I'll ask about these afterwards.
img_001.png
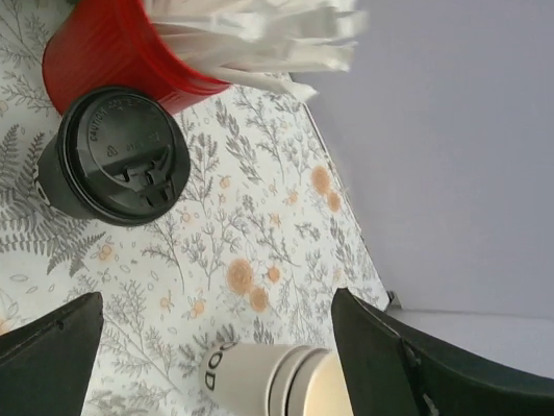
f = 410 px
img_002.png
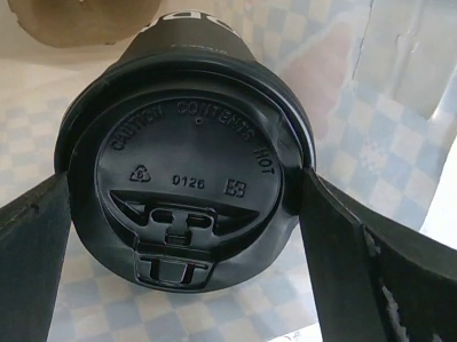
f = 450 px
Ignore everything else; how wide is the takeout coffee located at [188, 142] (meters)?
Somewhere near 0.086 metres.
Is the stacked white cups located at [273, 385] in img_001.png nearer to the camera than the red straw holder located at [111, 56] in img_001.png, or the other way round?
The nearer one is the red straw holder.
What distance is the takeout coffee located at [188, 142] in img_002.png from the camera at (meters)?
It's roughly 0.137 metres from the lens.
